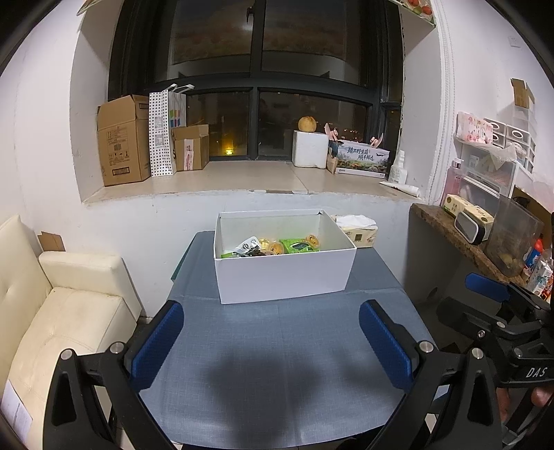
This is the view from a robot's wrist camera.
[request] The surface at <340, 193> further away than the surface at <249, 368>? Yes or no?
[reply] yes
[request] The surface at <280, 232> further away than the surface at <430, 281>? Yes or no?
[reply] no
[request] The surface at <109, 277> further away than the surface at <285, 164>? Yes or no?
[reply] no
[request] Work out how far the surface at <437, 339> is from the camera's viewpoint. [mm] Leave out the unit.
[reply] 939
